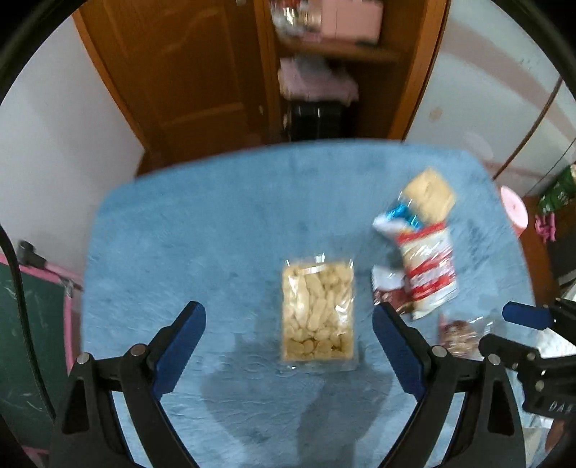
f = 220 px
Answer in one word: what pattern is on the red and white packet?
Stripes

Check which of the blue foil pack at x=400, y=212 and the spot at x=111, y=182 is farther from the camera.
Looks like the spot at x=111, y=182.

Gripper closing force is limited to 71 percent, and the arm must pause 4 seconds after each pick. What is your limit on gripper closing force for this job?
71 percent

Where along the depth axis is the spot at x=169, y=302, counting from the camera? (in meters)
Looks like 0.204 metres.

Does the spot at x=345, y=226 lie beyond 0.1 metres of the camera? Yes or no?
Yes.

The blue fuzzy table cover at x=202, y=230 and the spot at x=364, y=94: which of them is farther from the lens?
Looks like the spot at x=364, y=94.

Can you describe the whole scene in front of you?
Your two black gripper fingers are above a surface covered in blue cloth, with a clear packet of pale nuts near the middle and a group of small packets to its right. Another black gripper is partly visible at the right edge. Behind the surface are a brown wooden door and an open wooden shelf with some items on it.

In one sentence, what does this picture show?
Black gripper fingers reach over a blue cloth-covered surface holding a clear bag of pale nuts and several other small packets.

